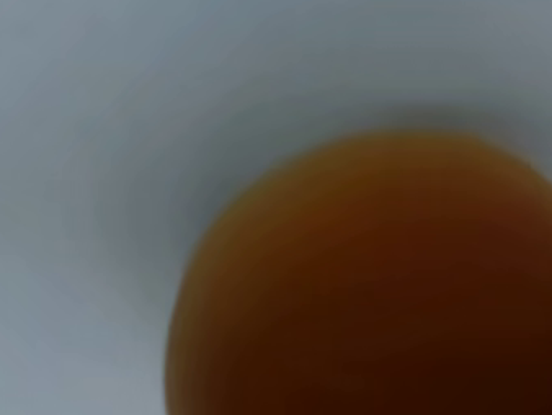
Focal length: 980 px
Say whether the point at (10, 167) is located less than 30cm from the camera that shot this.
Yes
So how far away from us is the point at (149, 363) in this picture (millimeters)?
Roughly 167mm.
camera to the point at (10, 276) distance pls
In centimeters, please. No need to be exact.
I'd say 16cm.
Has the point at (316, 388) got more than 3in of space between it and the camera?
Yes
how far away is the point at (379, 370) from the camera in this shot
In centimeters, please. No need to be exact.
About 12cm from the camera.
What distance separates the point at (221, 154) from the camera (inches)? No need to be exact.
It's roughly 6in from the lens.
